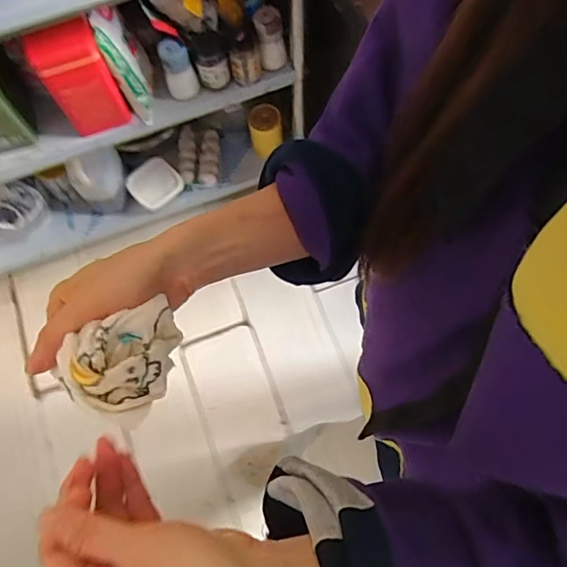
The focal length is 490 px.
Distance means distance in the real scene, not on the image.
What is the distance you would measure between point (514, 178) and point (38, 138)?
96.5 cm

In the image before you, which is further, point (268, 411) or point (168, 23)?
point (268, 411)

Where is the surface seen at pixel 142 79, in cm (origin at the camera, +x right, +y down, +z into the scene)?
(-28.6, -41.4, 100.3)

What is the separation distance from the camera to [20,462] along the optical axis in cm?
128.2

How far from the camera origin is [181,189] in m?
1.313

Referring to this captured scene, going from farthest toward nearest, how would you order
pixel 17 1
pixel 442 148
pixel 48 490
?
pixel 48 490, pixel 17 1, pixel 442 148

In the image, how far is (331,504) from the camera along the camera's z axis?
0.917ft

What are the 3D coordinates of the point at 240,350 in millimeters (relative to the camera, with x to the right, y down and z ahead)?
(-115, 180, 1333)

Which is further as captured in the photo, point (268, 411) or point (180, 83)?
point (268, 411)

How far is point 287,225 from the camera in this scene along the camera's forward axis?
347mm

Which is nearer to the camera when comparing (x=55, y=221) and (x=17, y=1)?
(x=17, y=1)

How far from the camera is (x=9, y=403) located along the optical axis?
1.320 m

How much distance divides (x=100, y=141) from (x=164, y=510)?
86.7cm

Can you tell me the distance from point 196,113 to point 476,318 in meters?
0.885

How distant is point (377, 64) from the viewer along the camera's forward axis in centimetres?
34.9

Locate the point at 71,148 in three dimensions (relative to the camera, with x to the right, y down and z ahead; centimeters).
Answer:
(-42.8, -27.2, 99.6)

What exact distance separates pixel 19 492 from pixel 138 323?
1246mm

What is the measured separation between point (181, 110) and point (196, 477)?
0.881 metres

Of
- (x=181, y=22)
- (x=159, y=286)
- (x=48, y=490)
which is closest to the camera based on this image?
(x=159, y=286)

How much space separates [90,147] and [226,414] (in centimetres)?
72.5

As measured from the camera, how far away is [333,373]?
1.275 metres

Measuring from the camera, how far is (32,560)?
3.868 ft

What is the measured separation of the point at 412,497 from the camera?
315mm
